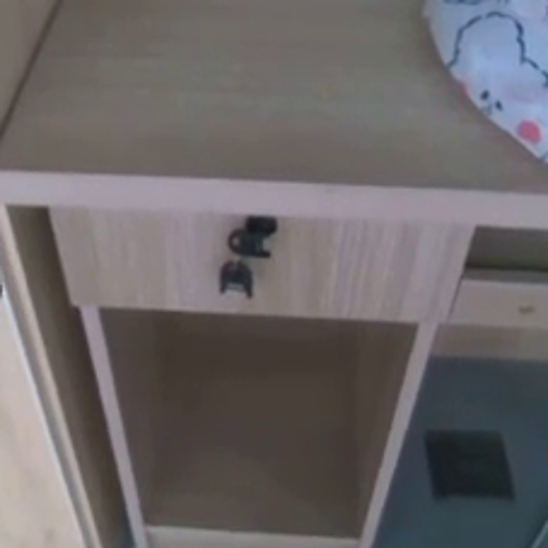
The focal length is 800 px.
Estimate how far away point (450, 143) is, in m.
0.51
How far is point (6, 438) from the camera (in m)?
0.70
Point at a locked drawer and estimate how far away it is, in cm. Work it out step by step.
Location: (211, 261)
Opposite edges: (62, 256), (459, 274)
Apparent span = sqrt((459 - 62)**2 + (274 - 256)**2) = 397 px
True span ~ 27.2 cm
Distance from the camera = focal length * true span / apparent span = 800 * 27.2 / 397 = 54.8 cm
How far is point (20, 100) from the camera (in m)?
0.53
